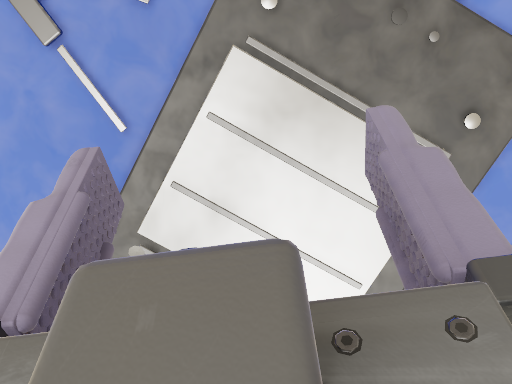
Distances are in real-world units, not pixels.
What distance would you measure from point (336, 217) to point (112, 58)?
0.30 meters

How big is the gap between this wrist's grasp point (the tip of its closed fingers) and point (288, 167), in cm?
30.3

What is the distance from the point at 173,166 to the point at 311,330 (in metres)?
0.43

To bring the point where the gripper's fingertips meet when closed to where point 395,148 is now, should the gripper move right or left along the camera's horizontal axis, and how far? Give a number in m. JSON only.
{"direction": "right", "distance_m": 0.048}

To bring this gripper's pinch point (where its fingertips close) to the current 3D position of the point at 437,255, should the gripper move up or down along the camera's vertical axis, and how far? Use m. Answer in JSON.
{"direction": "down", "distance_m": 0.026}

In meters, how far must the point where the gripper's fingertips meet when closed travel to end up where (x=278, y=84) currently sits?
0.30

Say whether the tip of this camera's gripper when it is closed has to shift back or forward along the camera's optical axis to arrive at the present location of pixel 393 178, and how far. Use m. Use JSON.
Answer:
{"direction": "back", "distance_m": 0.042}

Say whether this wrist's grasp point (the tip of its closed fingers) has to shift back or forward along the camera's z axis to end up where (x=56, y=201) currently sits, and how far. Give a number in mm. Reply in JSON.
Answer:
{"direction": "back", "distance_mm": 32}

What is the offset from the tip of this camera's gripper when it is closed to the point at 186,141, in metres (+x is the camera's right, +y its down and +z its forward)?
(-0.068, -0.042, 0.298)

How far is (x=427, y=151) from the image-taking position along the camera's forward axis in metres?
0.12

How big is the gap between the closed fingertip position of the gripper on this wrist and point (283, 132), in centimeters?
29.8

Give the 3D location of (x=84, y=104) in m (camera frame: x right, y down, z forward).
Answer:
(-0.188, -0.096, 0.464)

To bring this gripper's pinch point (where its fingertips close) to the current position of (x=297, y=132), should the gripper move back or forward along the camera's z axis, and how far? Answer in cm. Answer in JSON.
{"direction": "forward", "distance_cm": 29.0}

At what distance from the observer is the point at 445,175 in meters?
0.11

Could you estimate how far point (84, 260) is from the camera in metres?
0.13

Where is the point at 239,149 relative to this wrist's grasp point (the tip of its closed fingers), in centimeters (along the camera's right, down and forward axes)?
(-1.1, -3.4, 29.8)

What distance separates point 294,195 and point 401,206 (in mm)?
356

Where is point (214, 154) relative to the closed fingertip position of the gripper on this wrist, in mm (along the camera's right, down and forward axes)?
(-38, -28, 300)

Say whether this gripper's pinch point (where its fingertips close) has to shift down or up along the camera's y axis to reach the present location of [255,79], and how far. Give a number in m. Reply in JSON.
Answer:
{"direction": "up", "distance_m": 0.104}

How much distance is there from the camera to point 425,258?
9.5cm
